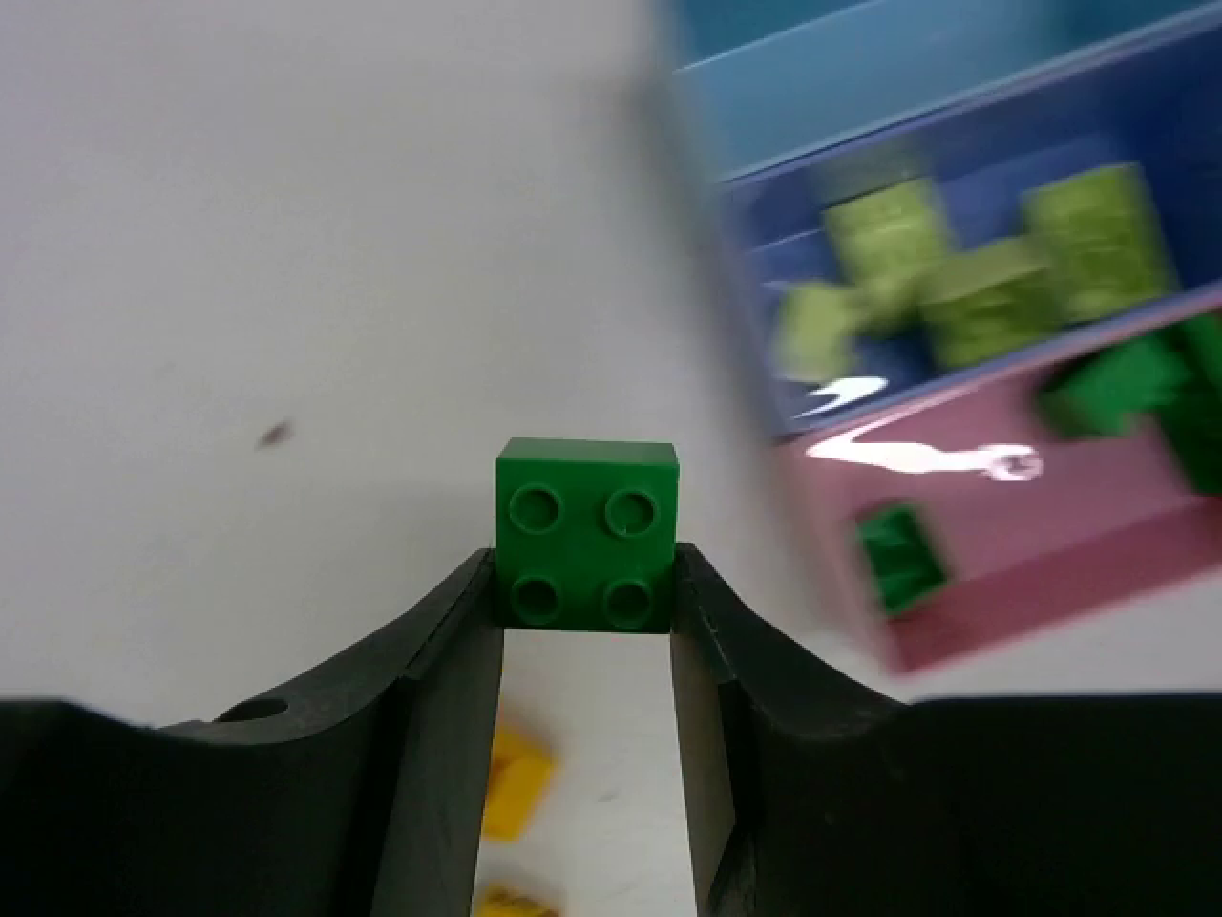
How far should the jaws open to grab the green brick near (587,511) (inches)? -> 1.2 in.
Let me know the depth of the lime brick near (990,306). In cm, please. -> 24.8 cm.
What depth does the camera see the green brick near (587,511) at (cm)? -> 12.7 cm.
